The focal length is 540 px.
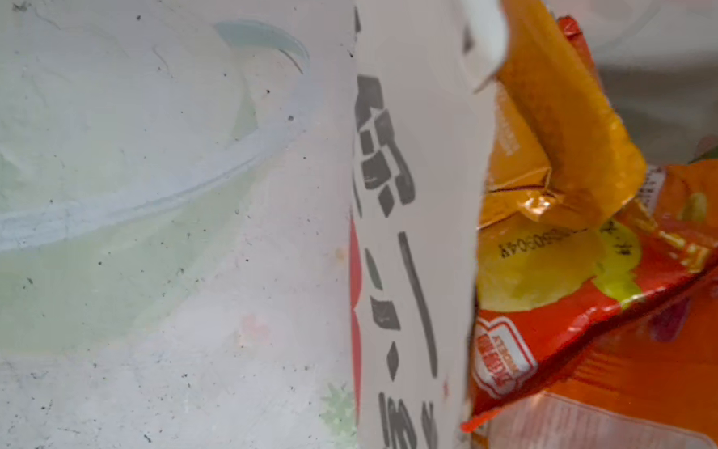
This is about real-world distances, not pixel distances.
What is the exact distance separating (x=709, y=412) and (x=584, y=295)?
3.6 centimetres

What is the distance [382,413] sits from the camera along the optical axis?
0.118 m

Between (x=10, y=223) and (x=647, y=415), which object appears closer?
(x=647, y=415)

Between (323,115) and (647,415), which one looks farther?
(323,115)

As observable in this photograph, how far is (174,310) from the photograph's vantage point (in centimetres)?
31.1

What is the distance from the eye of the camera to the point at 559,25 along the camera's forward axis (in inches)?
5.49

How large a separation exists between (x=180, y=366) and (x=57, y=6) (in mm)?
198

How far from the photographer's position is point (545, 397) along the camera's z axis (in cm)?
13.0

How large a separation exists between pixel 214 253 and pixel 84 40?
13.2 centimetres

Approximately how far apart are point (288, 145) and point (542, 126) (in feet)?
0.690

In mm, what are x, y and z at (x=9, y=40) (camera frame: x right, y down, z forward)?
(-186, -93, 326)

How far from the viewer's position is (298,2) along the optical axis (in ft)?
1.096

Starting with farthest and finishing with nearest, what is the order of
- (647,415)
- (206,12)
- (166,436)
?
1. (206,12)
2. (166,436)
3. (647,415)

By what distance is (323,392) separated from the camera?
0.308 metres

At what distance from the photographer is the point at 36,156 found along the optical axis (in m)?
0.319

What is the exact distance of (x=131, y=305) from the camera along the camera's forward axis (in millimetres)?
311

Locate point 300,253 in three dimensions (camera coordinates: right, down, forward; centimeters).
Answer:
(-3.1, 1.5, 31.7)

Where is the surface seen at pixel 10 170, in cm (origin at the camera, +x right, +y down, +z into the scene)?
(-18.0, -2.7, 31.8)

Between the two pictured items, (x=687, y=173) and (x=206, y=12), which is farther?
(x=206, y=12)

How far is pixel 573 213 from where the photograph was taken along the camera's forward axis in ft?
0.427

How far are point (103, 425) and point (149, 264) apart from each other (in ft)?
0.259

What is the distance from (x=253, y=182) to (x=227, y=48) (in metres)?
0.075

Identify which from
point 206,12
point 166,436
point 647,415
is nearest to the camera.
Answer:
point 647,415
